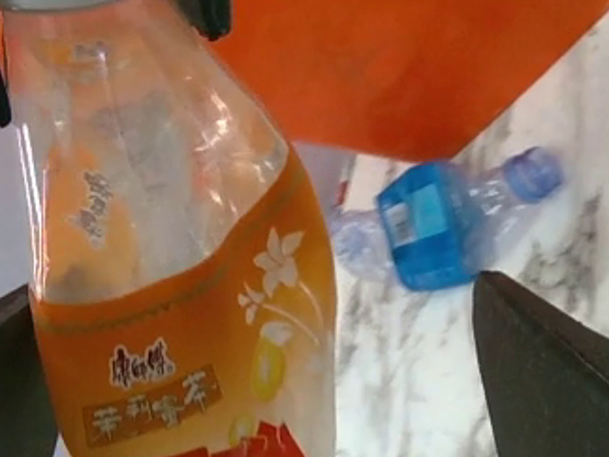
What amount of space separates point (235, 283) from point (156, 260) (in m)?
0.013

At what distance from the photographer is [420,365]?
55.4cm

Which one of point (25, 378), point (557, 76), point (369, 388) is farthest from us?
point (369, 388)

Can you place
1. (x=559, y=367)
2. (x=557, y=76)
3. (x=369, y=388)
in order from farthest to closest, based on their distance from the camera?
1. (x=369, y=388)
2. (x=557, y=76)
3. (x=559, y=367)

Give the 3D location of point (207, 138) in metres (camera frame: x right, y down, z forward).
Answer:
(-0.015, -0.014, 0.116)

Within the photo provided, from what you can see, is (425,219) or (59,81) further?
(425,219)

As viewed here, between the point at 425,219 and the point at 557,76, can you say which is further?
the point at 425,219

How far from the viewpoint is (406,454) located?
549mm

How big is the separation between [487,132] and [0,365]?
46.2cm

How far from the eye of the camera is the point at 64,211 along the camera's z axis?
0.110 meters

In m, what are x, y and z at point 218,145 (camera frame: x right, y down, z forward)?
(-0.014, -0.013, 0.117)

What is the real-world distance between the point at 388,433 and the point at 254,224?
0.490m

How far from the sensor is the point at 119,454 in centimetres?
11.6

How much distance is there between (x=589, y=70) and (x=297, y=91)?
182 mm

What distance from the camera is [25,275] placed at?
66.7 centimetres

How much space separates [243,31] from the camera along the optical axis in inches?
16.88

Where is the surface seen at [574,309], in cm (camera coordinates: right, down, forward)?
(15.4, 4.6, 42.2)

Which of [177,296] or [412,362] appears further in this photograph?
[412,362]

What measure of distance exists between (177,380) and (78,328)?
17mm

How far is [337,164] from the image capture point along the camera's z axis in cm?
75.1

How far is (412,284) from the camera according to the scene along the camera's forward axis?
546 millimetres

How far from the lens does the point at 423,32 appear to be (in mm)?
441

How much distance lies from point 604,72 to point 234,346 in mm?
383
